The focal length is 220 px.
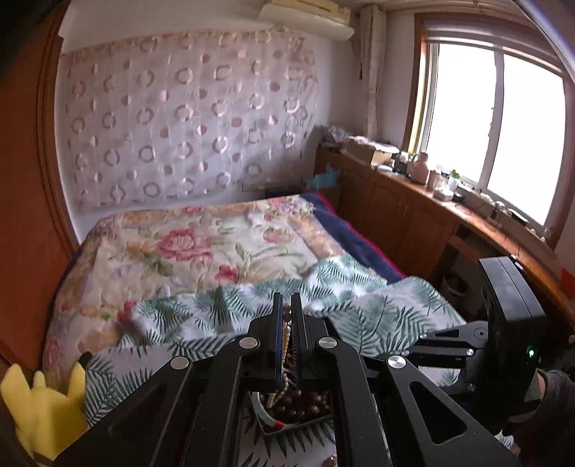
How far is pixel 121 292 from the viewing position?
62.0 cm

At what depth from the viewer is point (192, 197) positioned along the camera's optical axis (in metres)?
1.82

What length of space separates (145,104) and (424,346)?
199.1cm

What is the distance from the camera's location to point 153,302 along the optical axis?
1.924 ft

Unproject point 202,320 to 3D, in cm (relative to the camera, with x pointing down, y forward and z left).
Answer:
(22.2, 58.5, 24.5)

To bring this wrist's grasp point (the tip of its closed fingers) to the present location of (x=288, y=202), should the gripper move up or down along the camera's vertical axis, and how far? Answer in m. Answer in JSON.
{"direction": "up", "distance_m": 0.297}

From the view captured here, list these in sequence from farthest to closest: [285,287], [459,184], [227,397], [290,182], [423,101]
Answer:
[290,182], [423,101], [459,184], [285,287], [227,397]

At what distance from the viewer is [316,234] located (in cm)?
111.2

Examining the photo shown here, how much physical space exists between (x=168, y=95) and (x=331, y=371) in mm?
1927

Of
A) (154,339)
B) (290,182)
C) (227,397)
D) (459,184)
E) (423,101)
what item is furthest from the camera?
(290,182)

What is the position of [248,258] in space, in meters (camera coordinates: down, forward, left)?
(0.058, 0.906, 0.158)

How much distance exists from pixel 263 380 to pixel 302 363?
0.057 feet

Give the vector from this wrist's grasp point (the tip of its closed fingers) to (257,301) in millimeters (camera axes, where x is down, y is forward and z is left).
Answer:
(148, 561, 93)

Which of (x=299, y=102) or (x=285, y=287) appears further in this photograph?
(x=299, y=102)

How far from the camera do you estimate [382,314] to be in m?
0.36

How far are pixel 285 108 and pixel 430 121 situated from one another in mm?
1305

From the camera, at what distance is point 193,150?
160.2 cm

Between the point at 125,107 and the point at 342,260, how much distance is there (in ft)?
6.18

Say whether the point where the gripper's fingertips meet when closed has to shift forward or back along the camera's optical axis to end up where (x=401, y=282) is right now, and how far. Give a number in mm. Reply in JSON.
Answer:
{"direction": "forward", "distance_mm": 305}

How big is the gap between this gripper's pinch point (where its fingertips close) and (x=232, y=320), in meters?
0.53

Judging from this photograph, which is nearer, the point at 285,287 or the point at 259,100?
the point at 285,287

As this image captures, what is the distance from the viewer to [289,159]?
199.7cm

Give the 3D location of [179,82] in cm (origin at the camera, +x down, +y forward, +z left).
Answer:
(-126.4, 121.9, 83.9)

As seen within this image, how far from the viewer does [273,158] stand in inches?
76.19

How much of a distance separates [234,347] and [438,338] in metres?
0.18

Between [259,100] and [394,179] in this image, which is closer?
[394,179]

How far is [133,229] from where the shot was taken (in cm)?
95.0
